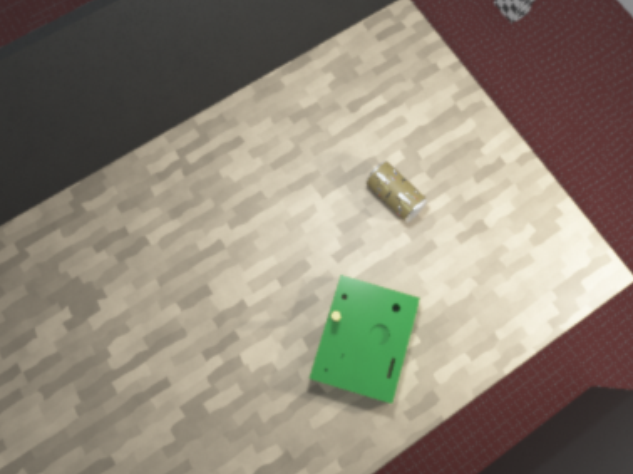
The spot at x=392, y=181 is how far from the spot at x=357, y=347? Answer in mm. 335
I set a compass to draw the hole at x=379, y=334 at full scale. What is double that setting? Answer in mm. 40
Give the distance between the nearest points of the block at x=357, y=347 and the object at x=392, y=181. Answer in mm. 144
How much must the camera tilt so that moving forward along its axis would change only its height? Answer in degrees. 15
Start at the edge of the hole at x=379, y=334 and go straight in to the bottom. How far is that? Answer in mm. 7
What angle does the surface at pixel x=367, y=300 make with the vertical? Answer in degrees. 90
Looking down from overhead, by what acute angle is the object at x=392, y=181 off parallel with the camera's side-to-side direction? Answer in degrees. 47
